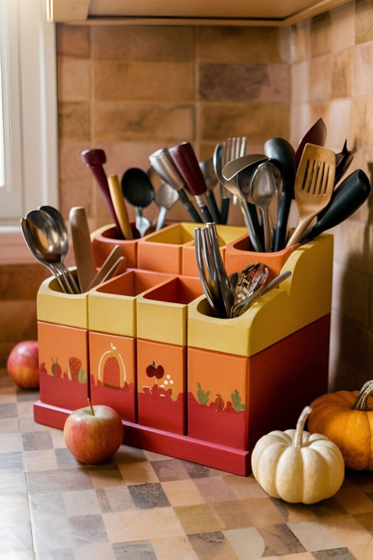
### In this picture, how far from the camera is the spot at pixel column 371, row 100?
about 142 cm

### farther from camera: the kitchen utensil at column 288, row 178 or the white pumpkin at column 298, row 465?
the kitchen utensil

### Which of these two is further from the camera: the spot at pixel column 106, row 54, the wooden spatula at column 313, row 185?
the spot at pixel column 106, row 54

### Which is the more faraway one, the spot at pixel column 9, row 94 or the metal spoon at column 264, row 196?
the spot at pixel column 9, row 94

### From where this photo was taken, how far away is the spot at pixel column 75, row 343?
about 142 cm

